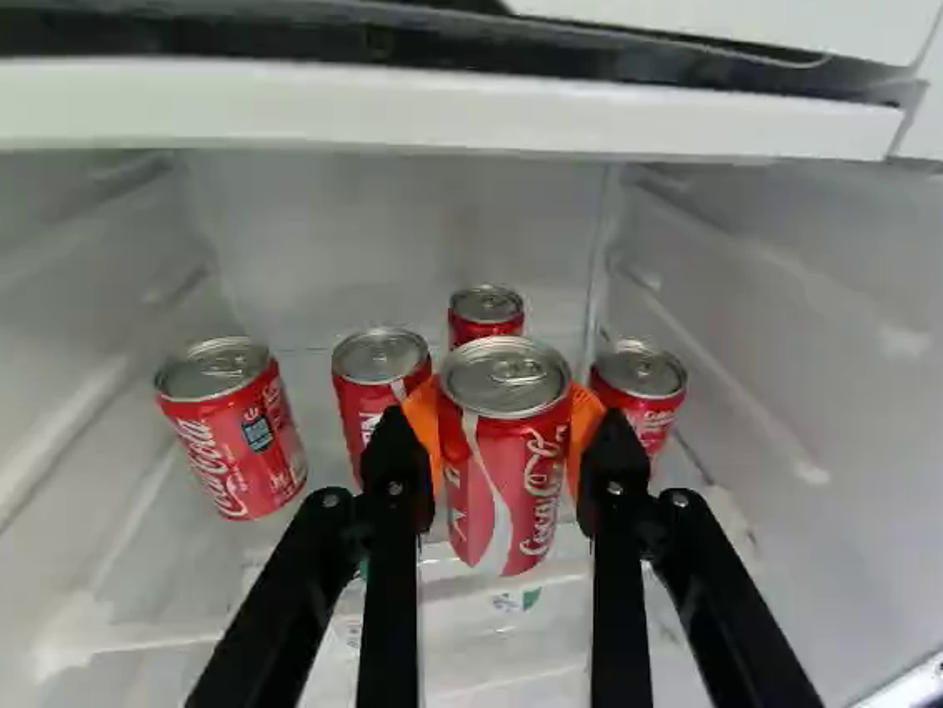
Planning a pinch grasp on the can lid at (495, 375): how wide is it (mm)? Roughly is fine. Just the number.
52
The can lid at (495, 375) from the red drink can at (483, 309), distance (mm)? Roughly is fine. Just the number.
132
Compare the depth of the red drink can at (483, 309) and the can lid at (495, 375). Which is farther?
red drink can
